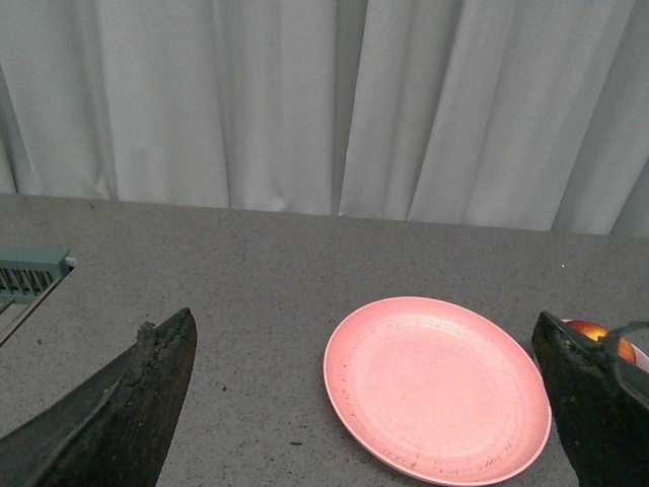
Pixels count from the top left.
- Which object, pixel (x=310, y=399) or pixel (x=201, y=275), has more distance to the camera?
= pixel (x=201, y=275)
- Q: distance between pixel (x=201, y=275) and pixel (x=516, y=379) in cm? Leave out the unit.
= 41.7
- I want to know how far pixel (x=443, y=235) is from the camera. Use cm. Leave out the unit.
= 70.5
- 13 cm — is pixel (x=632, y=407) closer than that to the camera? (Y/N)
= Y
- How far apart are pixel (x=310, y=399) and pixel (x=443, y=235) in real space, point to point in cm? Leave out the unit.
= 40.9
- Which of pixel (x=516, y=379) or pixel (x=266, y=293) is the shorter distance from the camera?
= pixel (x=516, y=379)
- Estimate the true distance between pixel (x=174, y=326) and pixel (x=266, y=293). Use cm. Leave out the unit.
= 46.0
